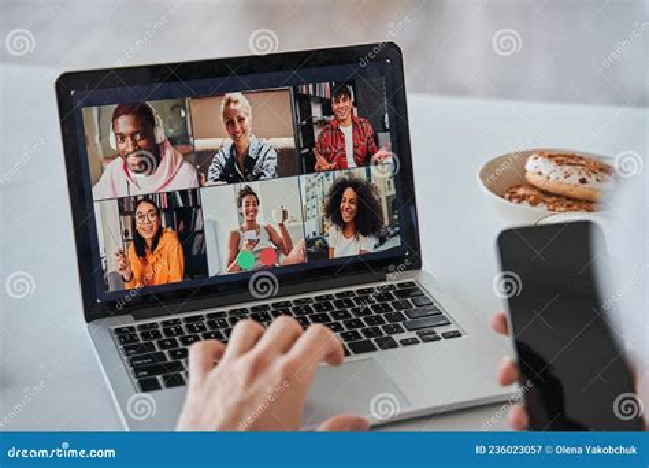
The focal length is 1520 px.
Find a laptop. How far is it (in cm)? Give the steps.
Pixel: (262, 227)
Opposite edges: (56, 92), (508, 392)
Apparent size = √((508 - 56)² + (392 - 92)²) = 542 px
Real size ≈ 41.3 cm
Depth = focal length × real size / apparent size = 1520 × 41.3 / 542 = 115.8 cm
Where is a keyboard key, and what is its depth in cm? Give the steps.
Pixel: (158, 370)
Opposite edges: (133, 372), (184, 366)
Apparent size = √((184 - 133)² + (372 - 366)²) = 51 px
Real size ≈ 3.6 cm
Depth = focal length × real size / apparent size = 1520 × 3.6 / 51 = 107.3 cm
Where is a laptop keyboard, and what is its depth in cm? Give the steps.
Pixel: (333, 311)
Opposite edges: (122, 349), (440, 308)
Apparent size = √((440 - 122)² + (349 - 308)²) = 321 px
Real size ≈ 23.8 cm
Depth = focal length × real size / apparent size = 1520 × 23.8 / 321 = 112.7 cm
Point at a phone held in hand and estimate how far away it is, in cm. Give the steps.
Pixel: (563, 331)
Opposite edges: (538, 227), (590, 430)
Apparent size = √((590 - 538)² + (430 - 227)²) = 210 px
Real size ≈ 14.4 cm
Depth = focal length × real size / apparent size = 1520 × 14.4 / 210 = 104.2 cm
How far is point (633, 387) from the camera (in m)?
1.038
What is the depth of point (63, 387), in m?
1.077
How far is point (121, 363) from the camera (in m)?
1.086
